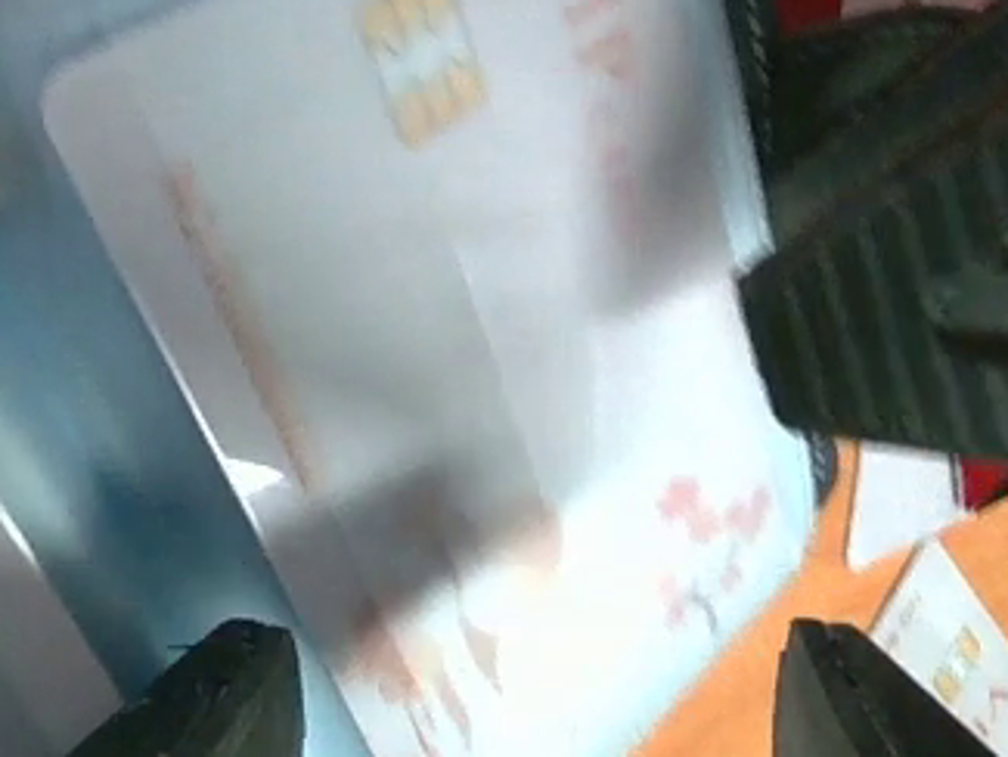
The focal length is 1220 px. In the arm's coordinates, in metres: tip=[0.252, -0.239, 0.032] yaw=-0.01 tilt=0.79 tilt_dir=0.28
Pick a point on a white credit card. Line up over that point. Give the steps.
White credit card: at (398, 187)
Where the gripper would land: (435, 624)
Offset right in the picture ≈ -0.003 m
Offset up in the picture ≈ 0.039 m
Picture right, in the arm's axes = (cos(yaw), sin(yaw)) = (cos(-0.01), sin(-0.01)) = (1.000, -0.010)
Picture up, in the arm's axes = (-sin(yaw), cos(yaw)) = (0.010, 1.000)
Move = offset right × picture right + offset up × picture up = -0.003 × (1.000, -0.010) + 0.039 × (0.010, 1.000) = (-0.003, 0.039) m
Target = tip + move = (0.252, -0.239) + (-0.003, 0.039) = (0.249, -0.200) m
Distance to move = √((-0.003)² + 0.039²) = 0.039 m
Lined up already (within 0.02 m)? 0.039 ≥ 0.02, so no
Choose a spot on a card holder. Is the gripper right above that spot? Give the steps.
Card holder: at (218, 218)
Where the gripper would land: (435, 624)
Offset right in the picture ≈ -0.018 m
Offset up in the picture ≈ 0.039 m
Picture right, in the arm's axes = (cos(yaw), sin(yaw)) = (cos(-0.01), sin(-0.01)) = (1.000, -0.010)
Picture up, in the arm's axes = (-sin(yaw), cos(yaw)) = (0.010, 1.000)
Move = offset right × picture right + offset up × picture up = -0.018 × (1.000, -0.010) + 0.039 × (0.010, 1.000) = (-0.018, 0.039) m
Target = tip + move = (0.252, -0.239) + (-0.018, 0.039) = (0.234, -0.200) m
Distance to move = √((-0.018)² + 0.039²) = 0.043 m
Lined up (within 0.02 m)? 0.043 ≥ 0.02, so no
